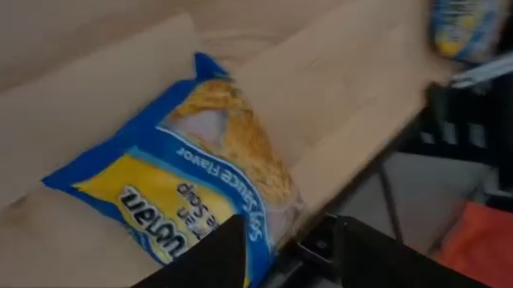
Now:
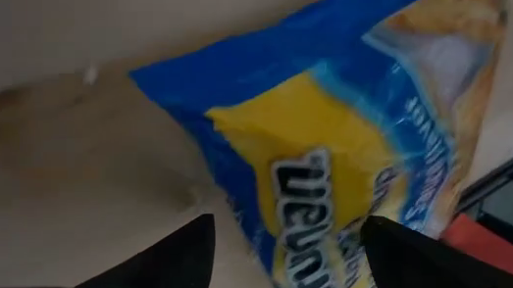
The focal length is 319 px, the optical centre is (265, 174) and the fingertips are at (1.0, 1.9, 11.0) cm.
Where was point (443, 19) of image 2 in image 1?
[198, 104]
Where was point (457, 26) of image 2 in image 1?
[208, 105]
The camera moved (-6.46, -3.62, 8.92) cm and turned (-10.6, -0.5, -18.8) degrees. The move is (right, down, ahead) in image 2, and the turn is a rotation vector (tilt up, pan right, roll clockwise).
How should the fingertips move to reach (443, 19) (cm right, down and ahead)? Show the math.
Same point in image 1: (198, 104)
Lens distortion: small
Corrected for the turn = (198, 104) rotated by (10.6, 0.5, 18.8) degrees = (234, 21)
Parallax in x = 234 − 443 = -209 px
Pixels from centre = 234 − 265 = -31 px
Depth = (focal length × move right − pixels from centre × move ahead) ÷ parallax = (319 × (-6.46) − (-31) × 8.92) ÷ (-209) = (-2060.74 − (-276.52)) ÷ (-209) = -1784.22 ÷ (-209) = 8.5 cm
Right of the camera = (x − centre x) × depth ÷ focal length = (443 − 265) × 8.5 ÷ 319 = 4.7 cm
Down from the camera = (y − centre y) × depth ÷ focal length = (19 − 174) × 8.5 ÷ 319 = -4.1 cm
Offset = (right, down, depth) − fingertips = (4.7, -4.1, 8.5) − (1.0, 1.9, 11.0) = (3.7, -6.0, -2.5) cm
Is that point where the fingertips would close? no
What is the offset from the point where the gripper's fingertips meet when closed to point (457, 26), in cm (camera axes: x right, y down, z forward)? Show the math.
Same point in image 1: (208, 105)
Lens distortion: small
Corrected for the turn = (208, 105) rotated by (10.6, 0.5, 18.8) degrees = (244, 25)
Parallax in x = 244 − 457 = -213 px
Pixels from centre = 244 − 265 = -21 px
Depth = (focal length × move right − pixels from centre × move ahead) ÷ parallax = (319 × (-6.46) − (-21) × 8.92) ÷ (-213) = (-2060.74 − (-187.32)) ÷ (-213) = -1873.42 ÷ (-213) = 8.8 cm
Right of the camera = (x − centre x) × depth ÷ focal length = (457 − 265) × 8.8 ÷ 319 = 5.3 cm
Down from the camera = (y − centre y) × depth ÷ focal length = (26 − 174) × 8.8 ÷ 319 = -4.1 cm
Offset = (right, down, depth) − fingertips = (5.3, -4.1, 8.8) − (1.0, 1.9, 11.0) = (4.3, -6.0, -2.2) cm
Is that point where the fingertips would close? no
